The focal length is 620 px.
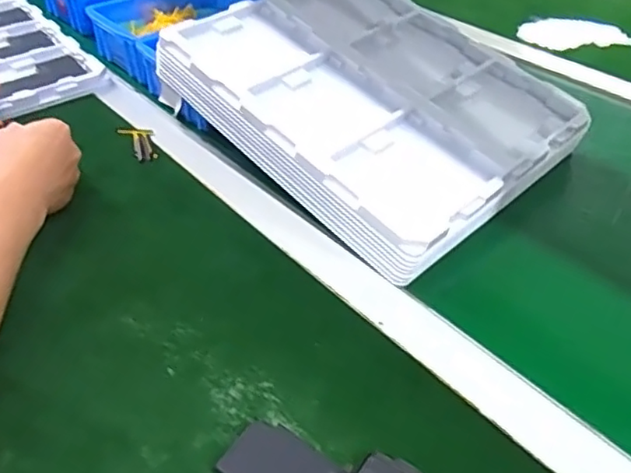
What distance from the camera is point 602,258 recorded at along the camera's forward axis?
0.558 m

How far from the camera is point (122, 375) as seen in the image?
40.4 cm

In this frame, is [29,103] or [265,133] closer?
[265,133]

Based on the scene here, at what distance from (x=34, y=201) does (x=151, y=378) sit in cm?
16.7

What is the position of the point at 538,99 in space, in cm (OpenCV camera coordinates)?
(21.7, -13.4, 61.7)

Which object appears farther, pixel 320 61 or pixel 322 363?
pixel 320 61

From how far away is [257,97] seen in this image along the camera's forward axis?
528 mm

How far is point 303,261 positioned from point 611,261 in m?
0.269

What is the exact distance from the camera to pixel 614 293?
21.18 inches

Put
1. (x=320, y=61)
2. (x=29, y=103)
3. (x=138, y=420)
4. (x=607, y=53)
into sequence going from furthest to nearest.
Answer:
1. (x=607, y=53)
2. (x=29, y=103)
3. (x=320, y=61)
4. (x=138, y=420)

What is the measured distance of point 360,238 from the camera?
47.6 centimetres

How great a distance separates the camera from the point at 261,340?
0.450 metres

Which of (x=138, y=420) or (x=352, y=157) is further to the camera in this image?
(x=352, y=157)

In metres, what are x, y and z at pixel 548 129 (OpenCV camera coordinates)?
(0.214, -0.100, 0.586)

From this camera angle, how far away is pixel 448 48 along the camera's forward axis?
0.631m

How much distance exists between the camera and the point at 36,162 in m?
0.466

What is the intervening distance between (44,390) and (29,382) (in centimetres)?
1.3

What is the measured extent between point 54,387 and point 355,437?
19.3cm

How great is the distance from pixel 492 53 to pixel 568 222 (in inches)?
7.58

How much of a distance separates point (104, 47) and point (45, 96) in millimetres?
122

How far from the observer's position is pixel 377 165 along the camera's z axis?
503 mm

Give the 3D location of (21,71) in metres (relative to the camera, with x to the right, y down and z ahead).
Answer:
(-0.349, -0.195, 0.700)

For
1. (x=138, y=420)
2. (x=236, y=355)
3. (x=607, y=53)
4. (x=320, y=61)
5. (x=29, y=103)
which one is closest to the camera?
(x=138, y=420)
